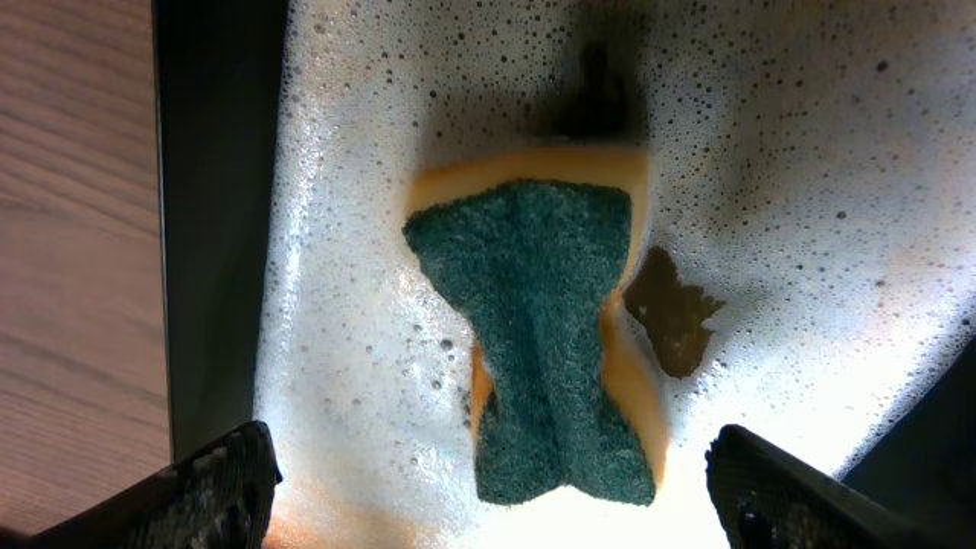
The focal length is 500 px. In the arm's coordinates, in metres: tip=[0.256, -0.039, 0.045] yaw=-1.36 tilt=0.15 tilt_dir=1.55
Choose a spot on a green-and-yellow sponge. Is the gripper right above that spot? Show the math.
Green-and-yellow sponge: pixel (551, 351)
Where the gripper would land: (494, 408)
Gap right in the image ≈ 0.011 m
Gap up in the image ≈ 0.015 m
Image right, in the arm's axes = (cos(yaw), sin(yaw)) = (cos(-1.36), sin(-1.36)) = (0.209, -0.978)
Image up, in the arm's axes = (-sin(yaw), cos(yaw)) = (0.978, 0.209)
Move = gap right × image right + gap up × image up = 0.011 × (0.209, -0.978) + 0.015 × (0.978, 0.209) = (0.017, -0.008) m
Goal = tip + move = (0.256, -0.039) + (0.017, -0.008) = (0.273, -0.047) m
Distance to move = √(0.017² + (-0.008)²) = 0.019 m
Lined up (within 0.02 m)? 0.019 < 0.02, so yes
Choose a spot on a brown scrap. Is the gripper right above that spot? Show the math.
Brown scrap: pixel (670, 311)
Where the gripper would land: (494, 408)
Gap right in the image ≈ 0.042 m
Gap up in the image ≈ 0.008 m
Image right, in the arm's axes = (cos(yaw), sin(yaw)) = (cos(-1.36), sin(-1.36)) = (0.209, -0.978)
Image up, in the arm's axes = (-sin(yaw), cos(yaw)) = (0.978, 0.209)
Move = gap right × image right + gap up × image up = 0.042 × (0.209, -0.978) + 0.008 × (0.978, 0.209) = (0.017, -0.039) m
Goal = tip + move = (0.256, -0.039) + (0.017, -0.039) = (0.273, -0.078) m
Distance to move = √(0.017² + (-0.039)²) = 0.043 m
Lined up (within 0.02 m)? 0.043 ≥ 0.02, so no
